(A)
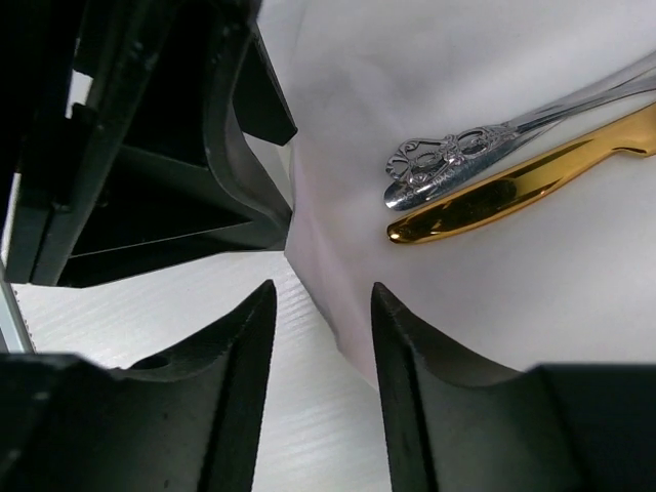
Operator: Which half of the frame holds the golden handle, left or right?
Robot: Right
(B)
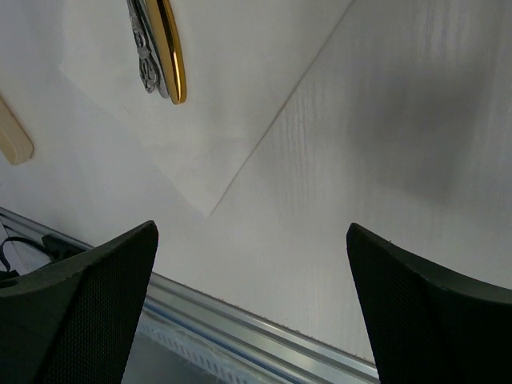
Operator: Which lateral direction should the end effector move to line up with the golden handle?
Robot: Left
